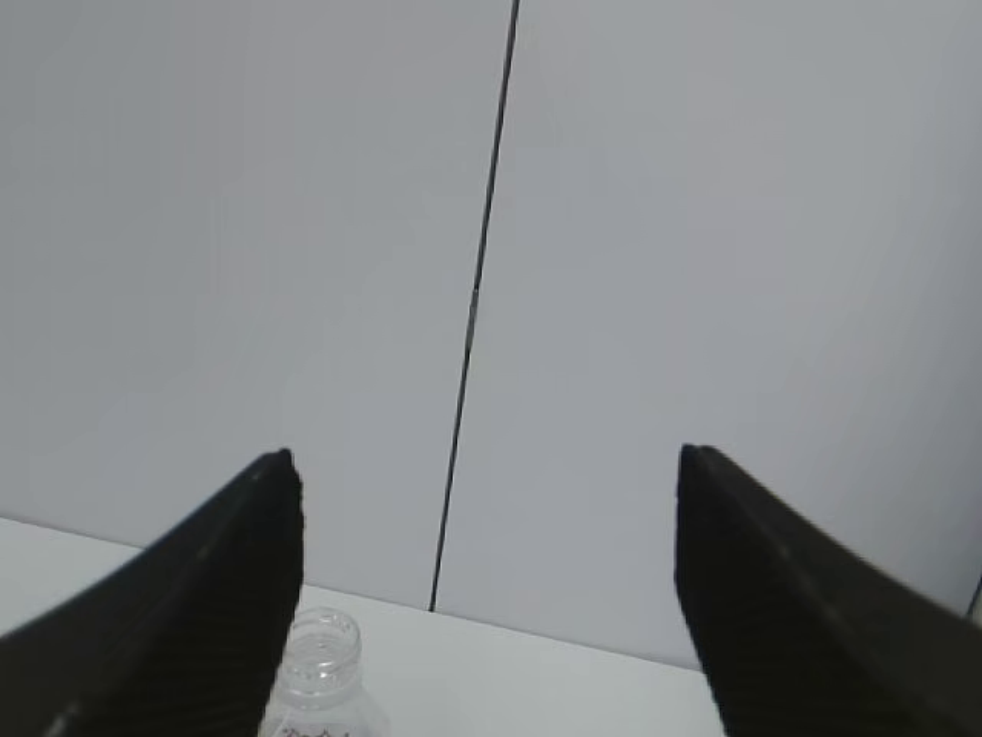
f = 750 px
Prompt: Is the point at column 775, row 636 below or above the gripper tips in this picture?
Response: below

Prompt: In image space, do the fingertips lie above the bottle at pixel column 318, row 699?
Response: yes

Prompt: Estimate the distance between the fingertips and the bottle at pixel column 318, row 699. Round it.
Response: about 19 cm

